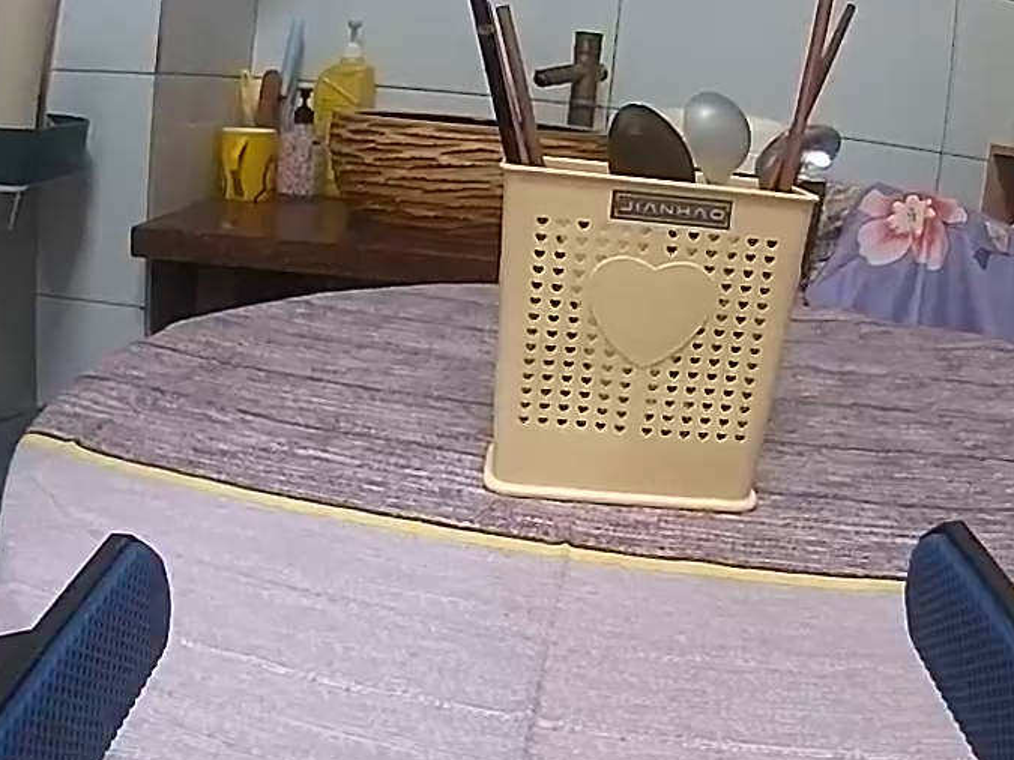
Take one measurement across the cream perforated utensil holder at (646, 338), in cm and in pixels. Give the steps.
Real span ≈ 13.0 cm
Edges: (498, 324), (783, 347)
Span in the image = √((783 − 498)² + (347 − 324)²) = 286 px
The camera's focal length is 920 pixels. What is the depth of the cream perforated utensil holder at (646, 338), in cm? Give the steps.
Depth = focal length × real span ÷ span in the image = 920 × 13.0 ÷ 286 = 41.8 cm
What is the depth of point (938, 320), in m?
1.004
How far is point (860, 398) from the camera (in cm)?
61.2
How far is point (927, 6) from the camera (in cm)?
144.5
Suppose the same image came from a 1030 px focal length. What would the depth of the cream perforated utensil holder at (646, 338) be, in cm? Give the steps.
Depth = focal length × real span ÷ span in the image = 1030 × 13.0 ÷ 286 = 46.8 cm
